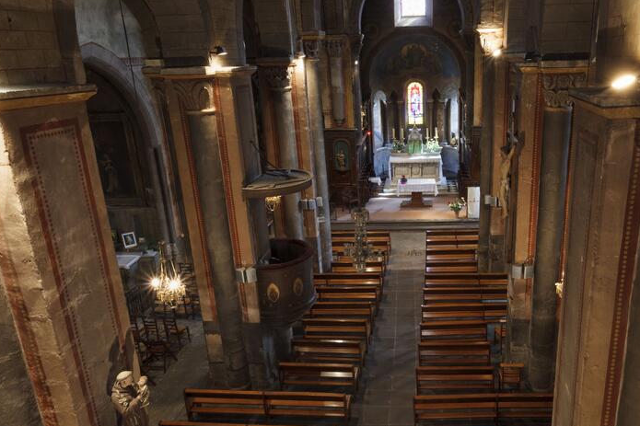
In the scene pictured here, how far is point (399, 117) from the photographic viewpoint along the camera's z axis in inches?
1091

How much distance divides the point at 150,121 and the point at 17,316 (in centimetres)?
1049

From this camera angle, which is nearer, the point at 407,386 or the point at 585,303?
the point at 585,303

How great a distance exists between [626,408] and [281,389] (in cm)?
725

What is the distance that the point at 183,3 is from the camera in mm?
8250

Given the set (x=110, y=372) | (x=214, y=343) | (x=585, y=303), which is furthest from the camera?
(x=214, y=343)

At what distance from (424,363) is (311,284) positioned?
2728mm

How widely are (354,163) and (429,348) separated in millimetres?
11942

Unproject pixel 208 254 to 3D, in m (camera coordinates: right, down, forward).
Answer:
(-1.91, 0.72, 9.66)

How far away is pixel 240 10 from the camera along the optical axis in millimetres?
9715

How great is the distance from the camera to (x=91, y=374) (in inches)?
230

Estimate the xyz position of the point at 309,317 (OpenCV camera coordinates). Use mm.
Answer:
(-192, 2376, 12348)

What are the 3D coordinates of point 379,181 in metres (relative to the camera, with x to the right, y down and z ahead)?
(2.72, -1.41, 23.82)

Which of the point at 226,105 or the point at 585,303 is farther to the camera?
the point at 226,105

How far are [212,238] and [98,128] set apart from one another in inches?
293

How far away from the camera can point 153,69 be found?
28.7ft

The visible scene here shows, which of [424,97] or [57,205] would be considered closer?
[57,205]

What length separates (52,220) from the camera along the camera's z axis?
5.31m

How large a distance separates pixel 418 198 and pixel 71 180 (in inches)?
663

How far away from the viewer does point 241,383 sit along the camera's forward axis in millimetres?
10417

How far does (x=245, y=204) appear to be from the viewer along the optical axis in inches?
371

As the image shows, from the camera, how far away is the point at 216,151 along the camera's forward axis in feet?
30.0

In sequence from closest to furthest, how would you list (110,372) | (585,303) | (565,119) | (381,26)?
1. (585,303)
2. (110,372)
3. (565,119)
4. (381,26)
